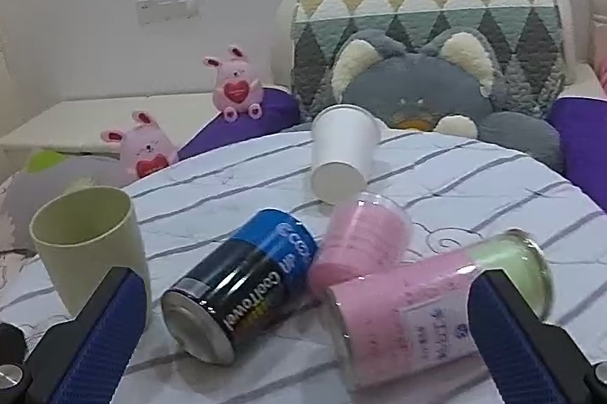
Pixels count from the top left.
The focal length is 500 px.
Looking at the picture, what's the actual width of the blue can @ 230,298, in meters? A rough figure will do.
0.06 meters wide.
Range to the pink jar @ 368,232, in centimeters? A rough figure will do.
34 centimeters from the camera.
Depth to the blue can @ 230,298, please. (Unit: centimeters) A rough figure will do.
Somewhere near 30 centimeters.
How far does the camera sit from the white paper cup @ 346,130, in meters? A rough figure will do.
Looks like 0.49 meters.
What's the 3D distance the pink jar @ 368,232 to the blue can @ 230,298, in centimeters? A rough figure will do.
The distance is about 10 centimeters.
